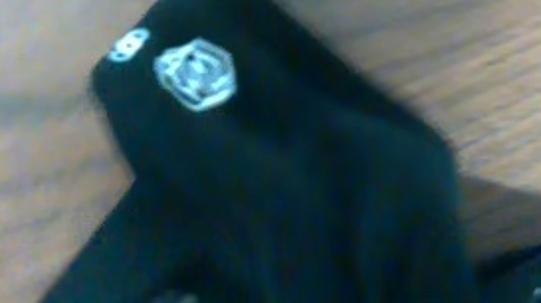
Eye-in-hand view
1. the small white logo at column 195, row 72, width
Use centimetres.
approx. 1.9 cm
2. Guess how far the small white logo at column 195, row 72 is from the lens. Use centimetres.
approx. 16.9 cm
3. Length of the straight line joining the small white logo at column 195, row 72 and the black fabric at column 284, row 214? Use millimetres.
approx. 45 mm
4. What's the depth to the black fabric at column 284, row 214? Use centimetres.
approx. 15.7 cm
